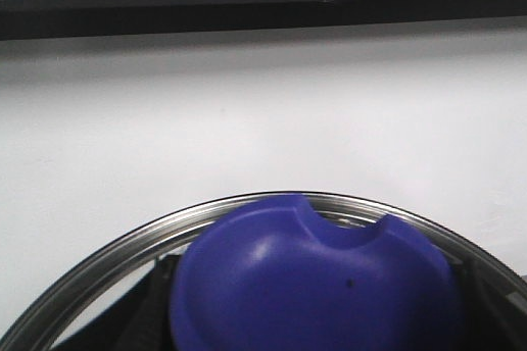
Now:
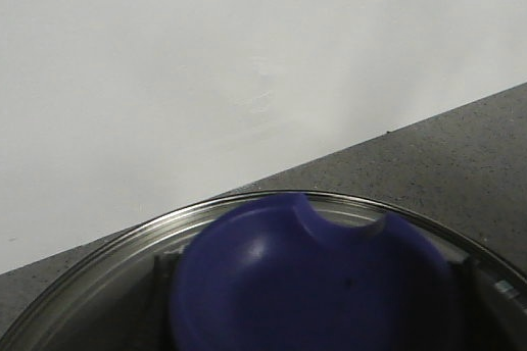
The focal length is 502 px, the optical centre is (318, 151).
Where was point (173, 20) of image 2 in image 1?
[447, 163]
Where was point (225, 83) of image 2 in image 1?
[468, 207]
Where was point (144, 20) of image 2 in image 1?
[429, 162]
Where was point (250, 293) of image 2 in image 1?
moved
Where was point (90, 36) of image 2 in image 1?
[395, 169]
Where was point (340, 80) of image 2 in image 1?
out of view
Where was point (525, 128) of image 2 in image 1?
out of view
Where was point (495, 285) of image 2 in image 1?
on the gripper
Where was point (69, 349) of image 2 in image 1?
on the gripper
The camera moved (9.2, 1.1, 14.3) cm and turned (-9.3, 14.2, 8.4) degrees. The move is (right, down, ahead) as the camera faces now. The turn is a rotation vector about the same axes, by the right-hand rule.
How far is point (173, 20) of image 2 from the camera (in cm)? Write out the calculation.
Match in image 1: (447, 163)
Lens distortion: small
Without the rotation = (447, 163) rotated by (9.3, -14.2, -8.4) degrees = (315, 72)
Shift in x = 315 - 173 = 142 px
Pixels from centre = 315 - 318 = -3 px
Depth = (focal length * move right - pixels from centre * move ahead) / shift = (502 * 9.2 - (-3) * 14.3) / 142 = (4618.4 - (-42.9)) / 142 = 4661.3 / 142 = 32.8 cm
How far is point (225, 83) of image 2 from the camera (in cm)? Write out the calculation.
Match in image 1: (468, 207)
Lens distortion: small
Without the rotation = (468, 207) rotated by (9.3, -14.2, -8.4) degrees = (340, 112)
Shift in x = 340 - 225 = 115 px
Pixels from centre = 340 - 318 = 22 px
Depth = (focal length * move right - pixels from centre * move ahead) / shift = (502 * 9.2 - 22 * 14.3) / 115 = (4618.4 - 314.6) / 115 = 4303.8 / 115 = 37.4 cm
